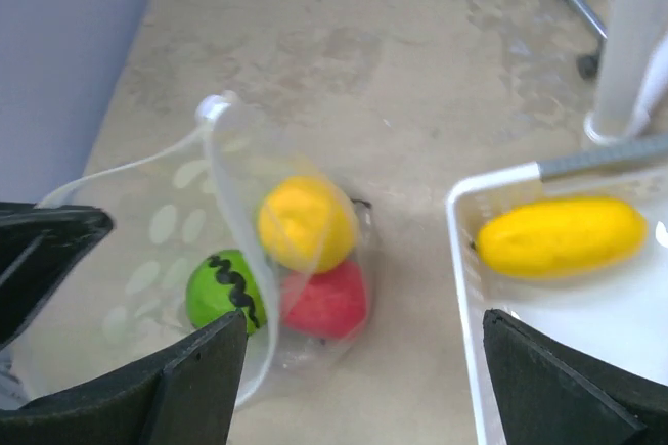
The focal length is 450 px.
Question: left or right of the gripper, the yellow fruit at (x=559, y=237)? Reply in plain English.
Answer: Compared with the jaws, the yellow fruit at (x=559, y=237) is off to the right.

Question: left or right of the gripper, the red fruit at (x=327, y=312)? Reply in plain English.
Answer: Compared with the jaws, the red fruit at (x=327, y=312) is off to the left.

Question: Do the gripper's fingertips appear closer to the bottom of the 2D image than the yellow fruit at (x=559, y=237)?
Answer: Yes.

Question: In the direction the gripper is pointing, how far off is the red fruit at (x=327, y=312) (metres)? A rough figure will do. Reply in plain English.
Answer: The along-axis distance from the fingertips to the red fruit at (x=327, y=312) works out to 0.12 metres.

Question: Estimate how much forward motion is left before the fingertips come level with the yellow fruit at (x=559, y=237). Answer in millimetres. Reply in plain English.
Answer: Depth-wise, along the approach, the yellow fruit at (x=559, y=237) lies in front of the fingers by 127 millimetres.

